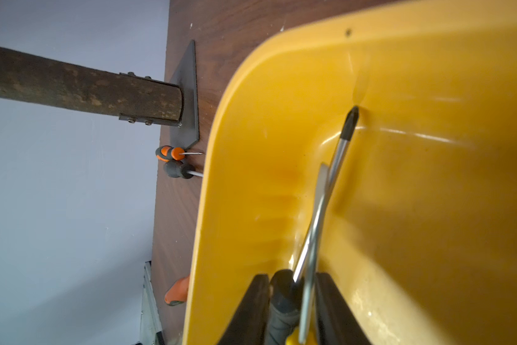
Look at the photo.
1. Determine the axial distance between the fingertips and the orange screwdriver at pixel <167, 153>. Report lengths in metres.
0.241 m
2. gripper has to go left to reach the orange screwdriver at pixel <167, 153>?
yep
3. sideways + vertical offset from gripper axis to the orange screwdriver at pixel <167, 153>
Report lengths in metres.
left by 0.187 m and down by 0.040 m
